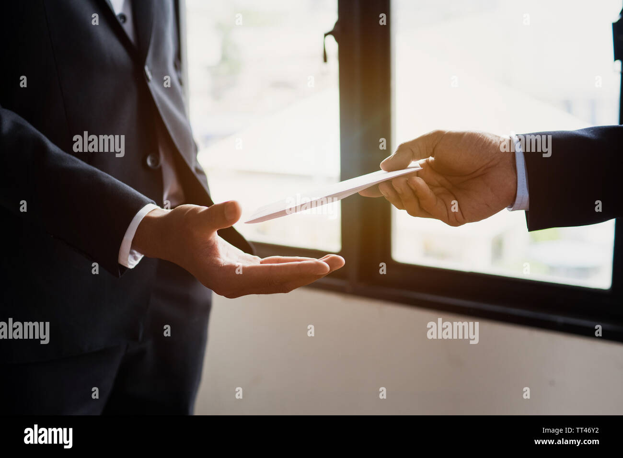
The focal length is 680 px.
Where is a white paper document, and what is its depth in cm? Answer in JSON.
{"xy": [324, 195], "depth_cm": 67.8}
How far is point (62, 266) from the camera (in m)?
0.787
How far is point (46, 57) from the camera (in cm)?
74.9
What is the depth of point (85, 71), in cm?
77.1
